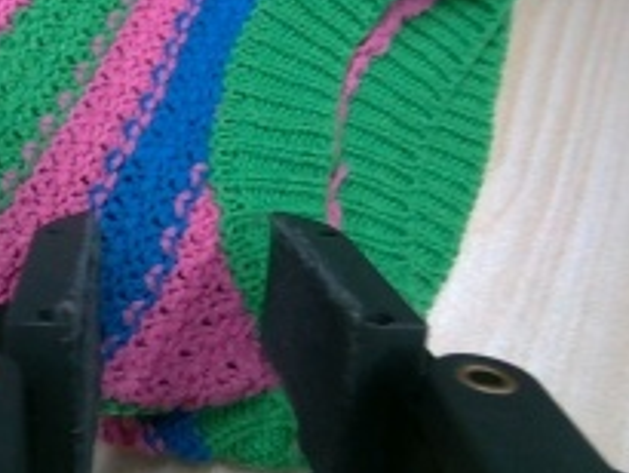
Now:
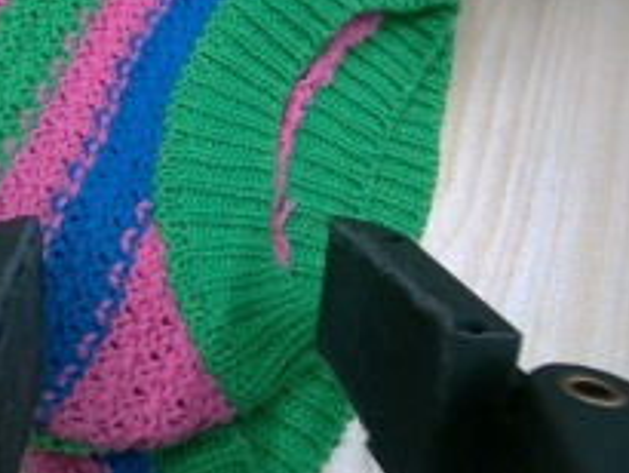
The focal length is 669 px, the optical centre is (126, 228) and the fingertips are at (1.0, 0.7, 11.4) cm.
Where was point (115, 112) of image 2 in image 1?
[173, 68]
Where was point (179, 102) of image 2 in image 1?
[239, 61]
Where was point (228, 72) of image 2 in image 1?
[290, 31]
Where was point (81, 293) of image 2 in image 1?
[132, 258]
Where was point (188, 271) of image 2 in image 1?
[242, 238]
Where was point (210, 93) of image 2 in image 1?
[270, 52]
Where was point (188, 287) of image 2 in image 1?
[242, 254]
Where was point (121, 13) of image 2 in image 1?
out of view
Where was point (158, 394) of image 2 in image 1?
[206, 356]
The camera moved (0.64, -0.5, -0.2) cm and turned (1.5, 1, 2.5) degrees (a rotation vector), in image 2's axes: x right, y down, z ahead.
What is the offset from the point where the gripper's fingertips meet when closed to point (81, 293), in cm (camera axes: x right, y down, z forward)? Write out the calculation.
Same point in image 1: (132, 258)
Lens distortion: small
With the camera's turn undone = (132, 258) rotated by (-1.5, -1, -2.5) degrees = (122, 276)
Shift in x = 122 − 81 = 41 px
Pixels from centre = 122 − 126 = -4 px
Depth = (focal length × move right − pixels from centre × move ahead) ÷ shift = (669 × 0.64 − (-4) × (-0.2)) ÷ 41 = (428.16 − 0.8) ÷ 41 = 427.36 ÷ 41 = 10.4 cm
Right of the camera = (x − centre x) × depth ÷ focal length = (81 − 126) × 10.4 ÷ 669 = -0.7 cm
Down from the camera = (y − centre y) × depth ÷ focal length = (293 − 228) × 10.4 ÷ 669 = 1.0 cm
Offset = (right, down, depth) − fingertips = (-0.7, 1.0, 10.4) − (1.0, 0.7, 11.4) = (-1.7, 0.3, -1.0) cm
Between the fingers? yes
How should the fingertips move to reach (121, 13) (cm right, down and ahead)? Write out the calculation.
Same point in image 1: out of view, so can't triangulate
Depth ≈ 13.8 cm
Right of the camera = (x − centre x) × depth ÷ focal length = (121 − 126) × 13.8 ÷ 669 = -0.1 cm
Down from the camera = (y − centre y) × depth ÷ focal length = (13 − 228) × 13.8 ÷ 669 = -4.4 cm
Offset = (right, down, depth) − fingertips = (-0.1, -4.4, 13.8) − (1.0, 0.7, 11.4) = (-1.1, -5.1, 2.4) cm
Between the fingers? no
